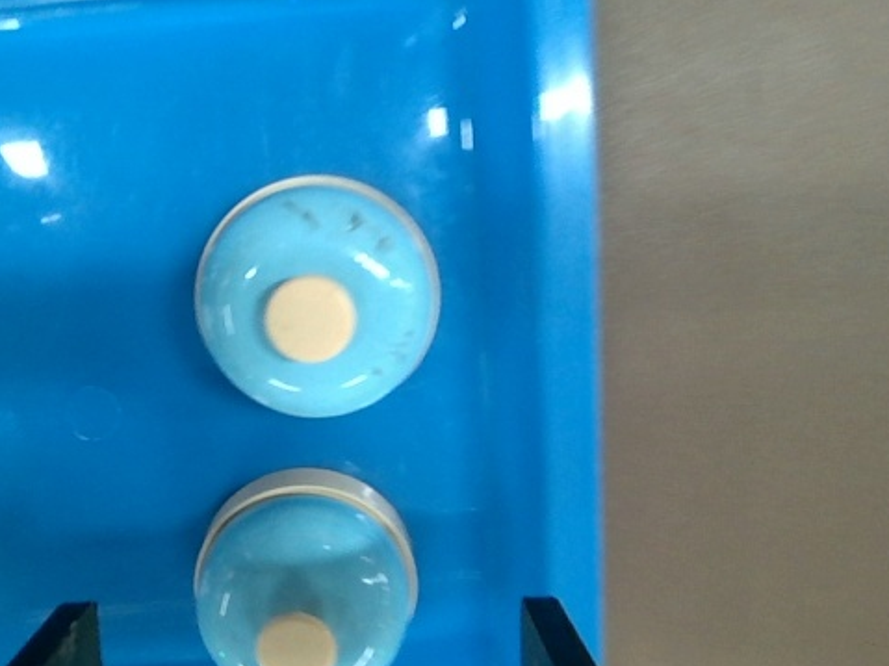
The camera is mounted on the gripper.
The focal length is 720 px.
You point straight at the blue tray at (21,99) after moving 78 mm left and 123 mm up.
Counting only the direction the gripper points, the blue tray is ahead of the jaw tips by 40 mm.
